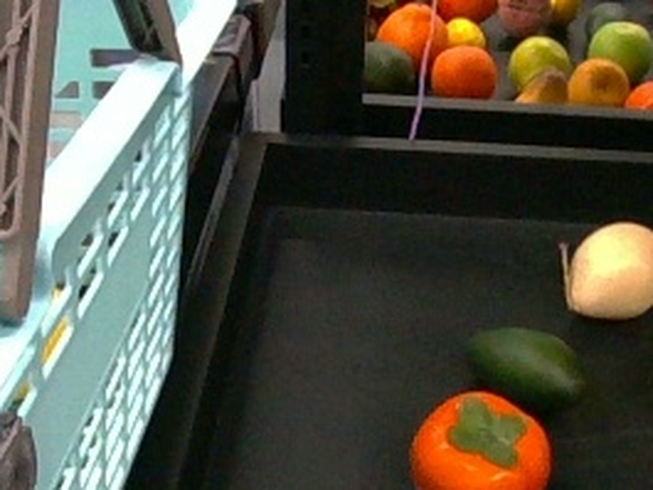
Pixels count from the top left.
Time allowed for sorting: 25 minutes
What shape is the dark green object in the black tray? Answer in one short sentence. It is a smooth, elongated oval.
Tell me the distance between the camera and the spot at pixel (x=57, y=220). Use centimetres. 23.4 centimetres
distance camera the spot located at (x=481, y=461)
Use centimetres. 59.9 centimetres
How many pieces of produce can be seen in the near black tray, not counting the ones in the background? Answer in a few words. Three pieces
The spot located at (x=481, y=461) is how far from the spot at pixel (x=11, y=306)? Use centimetres. 43.4 centimetres
In this picture, how far from the camera is the spot at pixel (x=538, y=25)? Use centimetres. 141.4 centimetres
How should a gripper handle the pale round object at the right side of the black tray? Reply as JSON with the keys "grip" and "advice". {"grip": "gentle", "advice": "Close slowly around its rounded sides and avoid pulling on the thin stem."}
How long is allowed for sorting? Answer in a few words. 25 minutes
